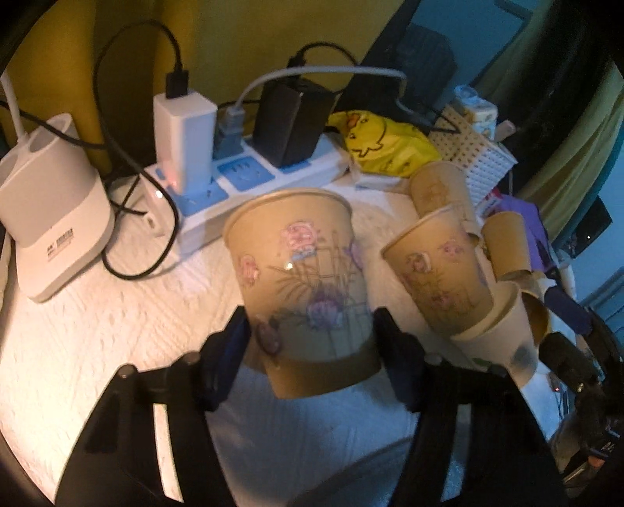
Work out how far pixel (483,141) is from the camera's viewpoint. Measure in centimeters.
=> 19.8 cm.
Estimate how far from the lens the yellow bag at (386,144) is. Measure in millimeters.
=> It's 199 mm away.
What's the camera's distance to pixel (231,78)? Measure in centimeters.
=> I'd estimate 13.4 cm.
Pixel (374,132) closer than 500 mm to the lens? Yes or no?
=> yes
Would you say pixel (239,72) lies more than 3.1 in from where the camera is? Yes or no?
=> yes
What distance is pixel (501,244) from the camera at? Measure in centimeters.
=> 22.5 cm from the camera.
